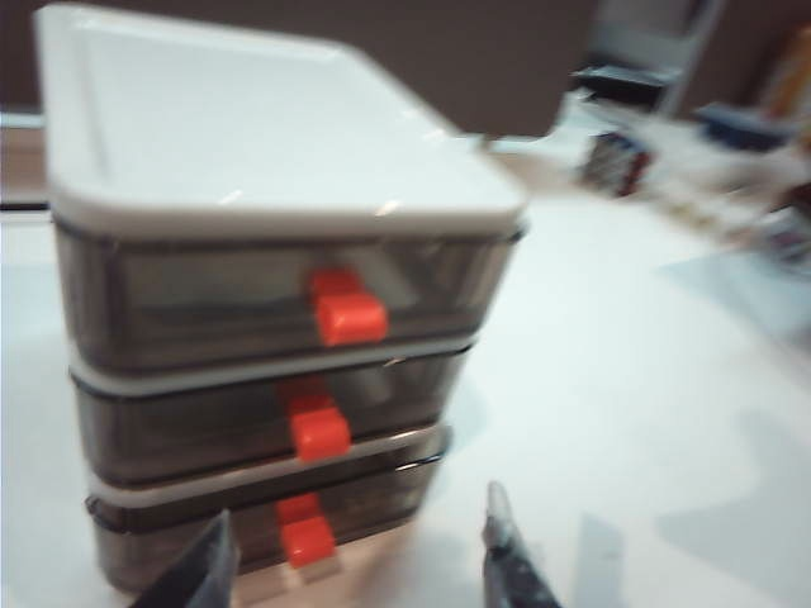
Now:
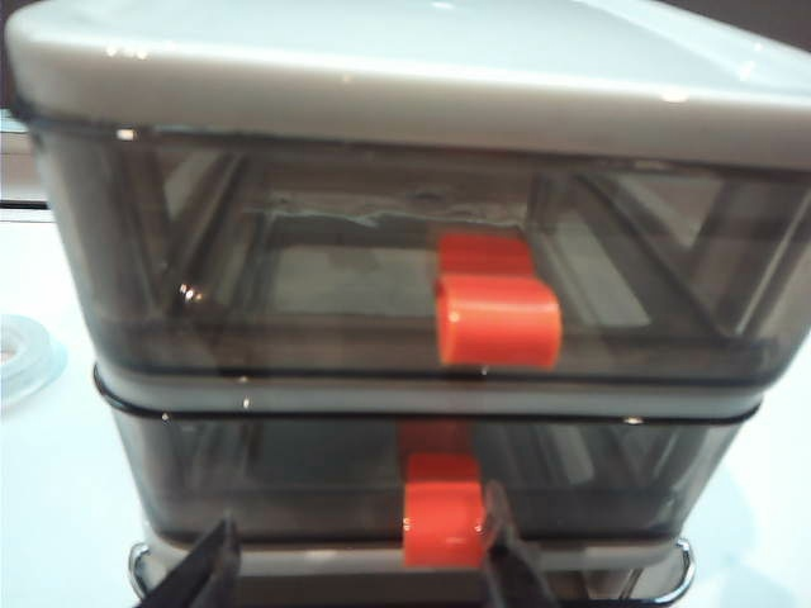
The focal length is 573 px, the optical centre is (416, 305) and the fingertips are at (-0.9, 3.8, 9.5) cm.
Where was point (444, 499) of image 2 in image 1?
[320, 421]
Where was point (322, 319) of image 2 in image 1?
[236, 323]
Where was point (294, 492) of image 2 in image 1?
[211, 437]
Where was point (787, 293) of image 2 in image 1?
[484, 280]
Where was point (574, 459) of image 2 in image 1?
[376, 387]
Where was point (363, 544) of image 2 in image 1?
[255, 460]
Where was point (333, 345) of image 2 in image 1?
[242, 337]
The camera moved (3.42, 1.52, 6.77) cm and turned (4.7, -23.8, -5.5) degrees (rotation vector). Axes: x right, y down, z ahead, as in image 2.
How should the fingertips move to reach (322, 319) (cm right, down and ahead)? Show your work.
In image 1: (236, 323)
Lens distortion: small
Corrected for the turn = (236, 323) rotated by (-4.7, 23.8, 5.5) degrees = (476, 364)
Disparity in x = 476 - 322 = 154 px
Pixels from centre = 476 - 416 = 60 px
Depth = (focal length × move right - pixels from centre × move ahead) / disparity = (573 × 3.42 - 60 × 6.77) / 154 = (1959.66 - 406.2) / 154 = 1553.46 / 154 = 10.1 cm
Right of the camera = (x - centre x) × depth / focal length = (322 - 416) × 10.1 / 573 = -1.7 cm
Down from the camera = (y - centre y) × depth / focal length = (319 - 305) × 10.1 / 573 = 0.2 cm
Offset = (right, down, depth) - fingertips = (-1.7, 0.2, 10.1) - (-0.9, 3.8, 9.5) = (-0.8, -3.6, 0.6) cm
Between the fingers? no
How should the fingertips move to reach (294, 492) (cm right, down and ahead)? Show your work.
In image 1: (211, 437)
Lens distortion: small
Corrected for the turn = (211, 437) rotated by (-4.7, 23.8, 5.5) degrees = (442, 470)
Disparity in x = 442 - 294 = 148 px
Pixels from centre = 442 - 416 = 26 px
Depth = (focal length × move right - pixels from centre × move ahead) / disparity = (573 × 3.42 - 26 × 6.77) / 148 = (1959.66 - 176.02) / 148 = 1783.64 / 148 = 12.1 cm
Right of the camera = (x - centre x) × depth / focal length = (294 - 416) × 12.1 / 573 = -2.6 cm
Down from the camera = (y - centre y) × depth / focal length = (492 - 305) × 12.1 / 573 = 3.9 cm
Offset = (right, down, depth) - fingertips = (-2.6, 3.9, 12.1) - (-0.9, 3.8, 9.5) = (-1.7, 0.1, 2.6) cm
Between the fingers? no
